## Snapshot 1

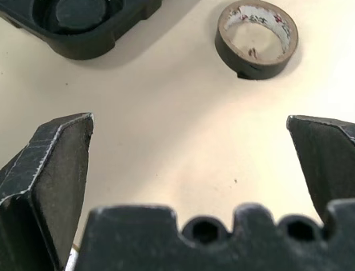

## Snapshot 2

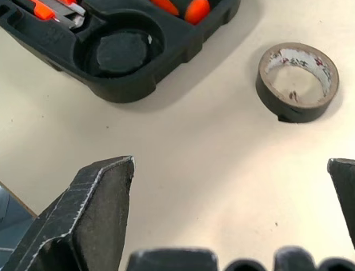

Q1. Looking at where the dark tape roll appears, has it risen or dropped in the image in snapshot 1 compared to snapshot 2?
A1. risen

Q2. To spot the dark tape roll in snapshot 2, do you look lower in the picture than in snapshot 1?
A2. yes

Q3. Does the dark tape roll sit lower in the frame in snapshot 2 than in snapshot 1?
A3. yes

